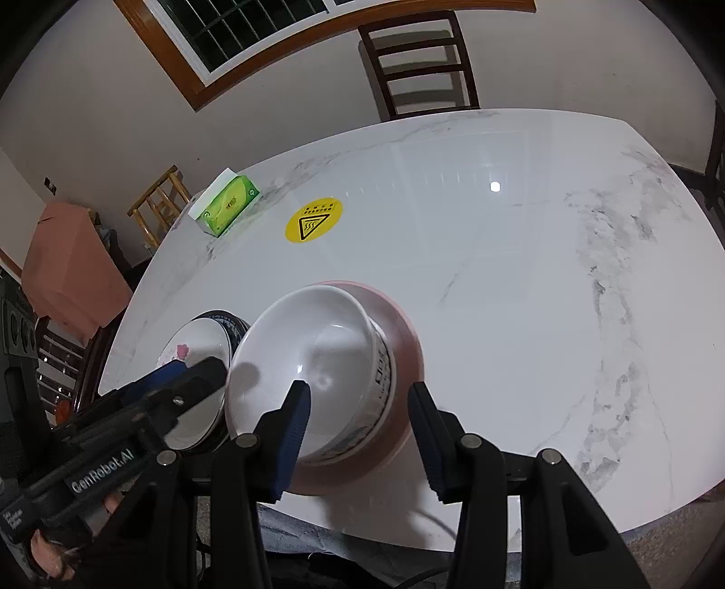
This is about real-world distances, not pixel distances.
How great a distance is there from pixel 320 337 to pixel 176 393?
0.116m

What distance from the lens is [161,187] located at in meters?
1.208

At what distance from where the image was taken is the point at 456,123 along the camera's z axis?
42.8 cm

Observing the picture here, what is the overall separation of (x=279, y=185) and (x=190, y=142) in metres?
1.103

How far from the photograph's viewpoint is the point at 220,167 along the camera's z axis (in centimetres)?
121.7

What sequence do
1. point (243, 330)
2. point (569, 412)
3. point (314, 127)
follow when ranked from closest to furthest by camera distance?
point (569, 412) < point (243, 330) < point (314, 127)

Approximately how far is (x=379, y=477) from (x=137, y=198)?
2159 millimetres

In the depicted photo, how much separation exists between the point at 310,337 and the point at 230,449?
0.140 meters

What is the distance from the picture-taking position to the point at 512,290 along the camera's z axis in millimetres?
236

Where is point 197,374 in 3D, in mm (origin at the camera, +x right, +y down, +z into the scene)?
(-84, 32, 127)

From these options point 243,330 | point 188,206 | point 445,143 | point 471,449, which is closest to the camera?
point 471,449

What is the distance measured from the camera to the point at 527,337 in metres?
0.210

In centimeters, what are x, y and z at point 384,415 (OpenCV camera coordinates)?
(1.5, 5.6, 14.7)

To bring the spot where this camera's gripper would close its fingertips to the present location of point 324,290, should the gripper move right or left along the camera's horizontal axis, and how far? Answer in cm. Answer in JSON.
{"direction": "left", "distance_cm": 2.3}

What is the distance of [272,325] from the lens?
0.201 m

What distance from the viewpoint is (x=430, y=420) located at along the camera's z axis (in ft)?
0.296

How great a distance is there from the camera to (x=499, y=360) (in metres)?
0.211

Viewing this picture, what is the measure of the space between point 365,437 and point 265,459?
0.082 meters

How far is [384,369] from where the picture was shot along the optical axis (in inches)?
5.84

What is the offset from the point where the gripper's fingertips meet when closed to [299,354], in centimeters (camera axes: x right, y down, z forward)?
(-4.6, -0.5, 8.0)

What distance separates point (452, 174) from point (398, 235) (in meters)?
0.141

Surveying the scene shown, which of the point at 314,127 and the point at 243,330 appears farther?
the point at 314,127

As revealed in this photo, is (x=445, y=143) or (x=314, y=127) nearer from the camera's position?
(x=445, y=143)

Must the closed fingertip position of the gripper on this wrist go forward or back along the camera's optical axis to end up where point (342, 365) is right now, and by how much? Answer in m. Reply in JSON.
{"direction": "forward", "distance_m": 0.068}

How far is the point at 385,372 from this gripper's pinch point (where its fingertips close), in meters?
0.026

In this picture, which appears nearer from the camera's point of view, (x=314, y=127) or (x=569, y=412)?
(x=569, y=412)

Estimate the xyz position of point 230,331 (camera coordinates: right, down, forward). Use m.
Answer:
(-0.145, 0.021, 0.295)
